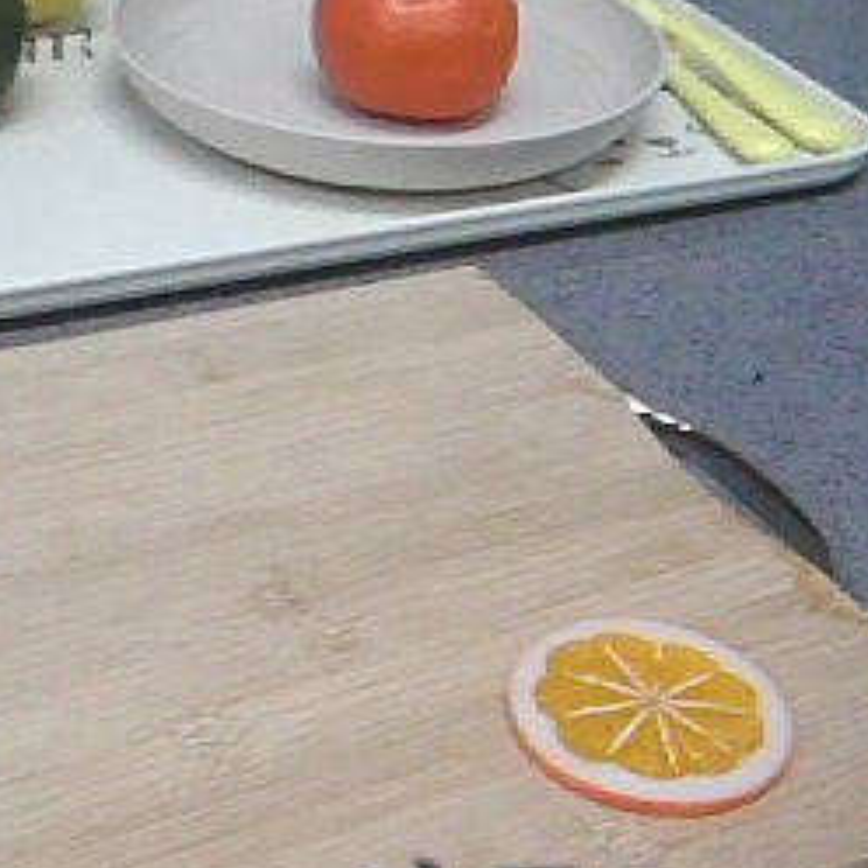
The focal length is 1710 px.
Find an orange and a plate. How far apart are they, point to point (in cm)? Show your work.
Orange: pixel (411, 8), depth ~ 56.4 cm
Plate: pixel (218, 26), depth ~ 66.6 cm
Gap across the image ~ 8.2 cm
Depth gap = 66.6 - 56.4 = 10.2 cm
Distance = sqrt(gap across the image**2 + depth gap**2) = sqrt(8.2**2 + 10.2**2) = 13.1 cm
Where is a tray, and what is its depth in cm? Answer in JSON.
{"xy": [68, 201], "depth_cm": 53.9}
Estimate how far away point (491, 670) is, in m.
0.360
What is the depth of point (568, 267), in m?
0.542
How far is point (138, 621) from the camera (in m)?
0.363
